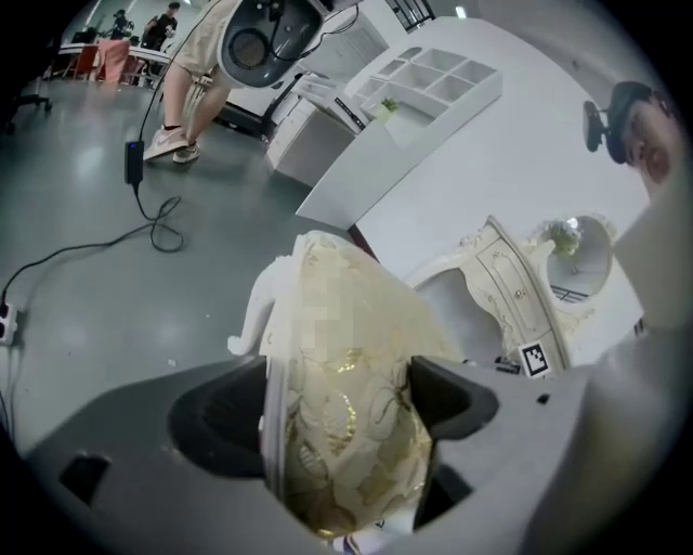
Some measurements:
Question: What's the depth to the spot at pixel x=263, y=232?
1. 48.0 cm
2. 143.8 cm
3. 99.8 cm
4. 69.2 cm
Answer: 4

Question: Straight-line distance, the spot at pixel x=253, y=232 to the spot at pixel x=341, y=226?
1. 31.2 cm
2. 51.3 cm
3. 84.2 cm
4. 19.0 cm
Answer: 3

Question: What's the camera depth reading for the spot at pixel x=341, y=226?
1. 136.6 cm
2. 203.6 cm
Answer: 1

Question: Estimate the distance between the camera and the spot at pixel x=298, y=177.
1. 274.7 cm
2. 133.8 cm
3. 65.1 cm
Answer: 2

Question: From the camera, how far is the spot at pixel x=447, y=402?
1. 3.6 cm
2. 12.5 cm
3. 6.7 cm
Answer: 3

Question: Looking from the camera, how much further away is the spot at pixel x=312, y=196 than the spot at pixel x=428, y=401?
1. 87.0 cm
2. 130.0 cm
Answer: 1

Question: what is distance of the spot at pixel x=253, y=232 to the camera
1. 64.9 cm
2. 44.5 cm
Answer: 1

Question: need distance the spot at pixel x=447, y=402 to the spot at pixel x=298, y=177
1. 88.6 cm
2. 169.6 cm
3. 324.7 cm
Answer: 2

